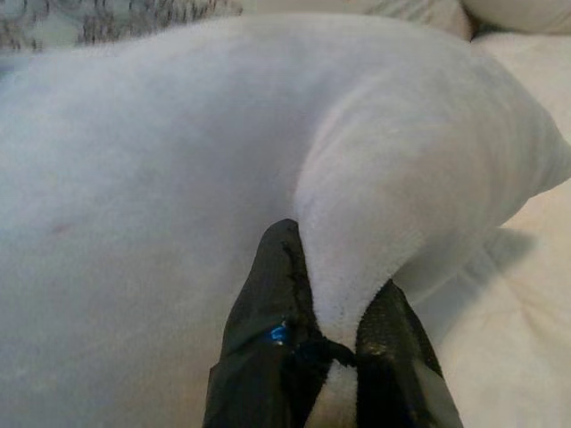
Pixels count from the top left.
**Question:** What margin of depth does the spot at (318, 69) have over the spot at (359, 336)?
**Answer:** 5.6 cm

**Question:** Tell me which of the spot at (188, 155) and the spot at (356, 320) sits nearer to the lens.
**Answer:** the spot at (356, 320)

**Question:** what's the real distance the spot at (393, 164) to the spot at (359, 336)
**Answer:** 3.8 cm

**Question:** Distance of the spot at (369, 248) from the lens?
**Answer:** 6.7 cm

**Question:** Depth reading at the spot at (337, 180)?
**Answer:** 7.7 cm

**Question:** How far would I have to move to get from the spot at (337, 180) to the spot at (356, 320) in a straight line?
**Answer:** 3.0 cm

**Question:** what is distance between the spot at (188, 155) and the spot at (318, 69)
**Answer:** 5.0 cm

